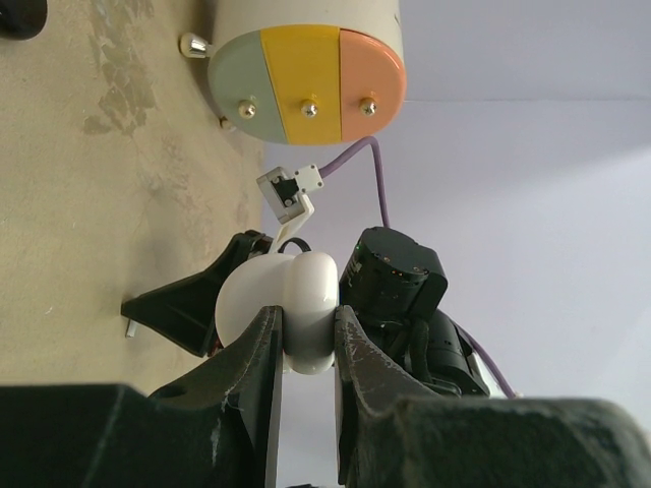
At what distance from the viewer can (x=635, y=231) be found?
88.6 cm

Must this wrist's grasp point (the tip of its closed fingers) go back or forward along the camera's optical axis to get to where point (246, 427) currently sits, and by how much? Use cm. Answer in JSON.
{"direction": "back", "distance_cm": 6.9}

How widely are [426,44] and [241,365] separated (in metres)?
0.77

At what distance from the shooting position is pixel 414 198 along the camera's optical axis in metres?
0.89

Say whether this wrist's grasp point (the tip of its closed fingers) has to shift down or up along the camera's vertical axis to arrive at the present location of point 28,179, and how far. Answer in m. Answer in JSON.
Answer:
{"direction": "up", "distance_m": 0.064}

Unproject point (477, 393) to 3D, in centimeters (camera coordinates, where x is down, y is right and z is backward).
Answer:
(11.7, 11.7, -31.4)

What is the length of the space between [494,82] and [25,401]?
0.97m

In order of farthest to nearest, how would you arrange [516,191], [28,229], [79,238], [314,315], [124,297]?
1. [516,191]
2. [124,297]
3. [79,238]
4. [28,229]
5. [314,315]

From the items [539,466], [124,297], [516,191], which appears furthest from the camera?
[516,191]

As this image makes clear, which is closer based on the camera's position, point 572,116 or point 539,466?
point 539,466

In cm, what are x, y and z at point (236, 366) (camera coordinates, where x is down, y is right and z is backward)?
(2.7, -2.1, -8.8)

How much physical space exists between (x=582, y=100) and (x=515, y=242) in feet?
1.25

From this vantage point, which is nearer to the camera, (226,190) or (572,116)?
(226,190)

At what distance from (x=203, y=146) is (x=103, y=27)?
0.22 meters

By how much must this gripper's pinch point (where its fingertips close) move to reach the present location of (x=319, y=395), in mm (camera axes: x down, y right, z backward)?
(285, -14, -675)

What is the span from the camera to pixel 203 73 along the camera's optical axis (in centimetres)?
50.4

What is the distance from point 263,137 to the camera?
22.57 inches

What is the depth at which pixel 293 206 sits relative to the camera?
0.30 m

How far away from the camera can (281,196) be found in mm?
302

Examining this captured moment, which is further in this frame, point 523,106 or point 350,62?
point 523,106

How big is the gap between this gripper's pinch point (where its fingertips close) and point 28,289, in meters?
0.18

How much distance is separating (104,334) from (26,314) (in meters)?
0.08

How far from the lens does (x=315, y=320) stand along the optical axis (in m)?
0.14

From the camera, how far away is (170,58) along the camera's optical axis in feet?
1.34

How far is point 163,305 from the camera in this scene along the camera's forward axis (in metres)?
0.32

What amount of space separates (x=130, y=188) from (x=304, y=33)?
0.22m

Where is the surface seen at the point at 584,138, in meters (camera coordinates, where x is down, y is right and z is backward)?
(-0.253, 0.591, -0.912)
